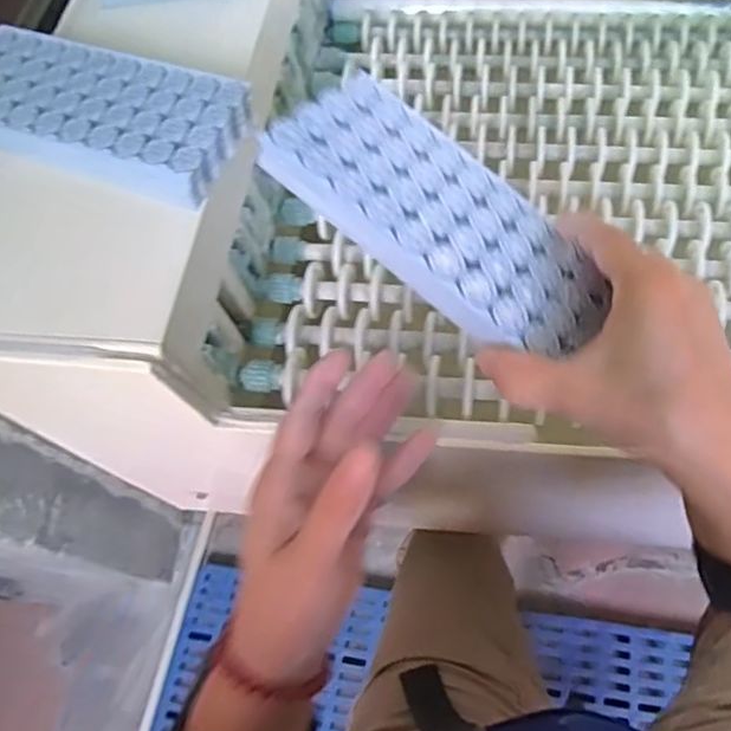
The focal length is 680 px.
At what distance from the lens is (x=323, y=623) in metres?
0.325

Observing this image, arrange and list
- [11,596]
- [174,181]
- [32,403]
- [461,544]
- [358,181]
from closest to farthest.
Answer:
[358,181]
[174,181]
[32,403]
[461,544]
[11,596]

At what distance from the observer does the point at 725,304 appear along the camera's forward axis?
43.8 centimetres

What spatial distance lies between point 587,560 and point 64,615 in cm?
96.9

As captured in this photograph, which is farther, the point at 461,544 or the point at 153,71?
the point at 461,544

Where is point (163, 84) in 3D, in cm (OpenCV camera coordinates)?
(-12.7, -18.0, 43.3)

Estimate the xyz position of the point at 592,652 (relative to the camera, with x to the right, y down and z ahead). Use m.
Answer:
(0.395, 0.491, 1.203)

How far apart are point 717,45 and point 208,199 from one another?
46.0 cm

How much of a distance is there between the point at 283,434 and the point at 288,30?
1.174 ft

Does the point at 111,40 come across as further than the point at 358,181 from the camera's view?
Yes

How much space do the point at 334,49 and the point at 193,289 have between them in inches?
12.92

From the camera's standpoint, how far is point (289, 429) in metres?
0.340

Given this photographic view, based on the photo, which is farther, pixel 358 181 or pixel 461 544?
pixel 461 544

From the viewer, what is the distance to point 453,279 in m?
0.306

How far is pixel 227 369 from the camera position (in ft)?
1.555

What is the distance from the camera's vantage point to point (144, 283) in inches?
15.73

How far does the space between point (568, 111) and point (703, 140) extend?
0.112 meters

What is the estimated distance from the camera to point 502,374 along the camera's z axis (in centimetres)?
29.6

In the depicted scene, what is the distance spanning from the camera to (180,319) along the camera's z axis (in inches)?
15.72

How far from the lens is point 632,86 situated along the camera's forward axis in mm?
535

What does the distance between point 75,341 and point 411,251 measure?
0.664ft

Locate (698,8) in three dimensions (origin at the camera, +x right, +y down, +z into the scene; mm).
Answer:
(302, -324, 554)

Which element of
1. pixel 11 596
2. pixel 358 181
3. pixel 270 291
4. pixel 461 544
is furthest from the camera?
pixel 11 596
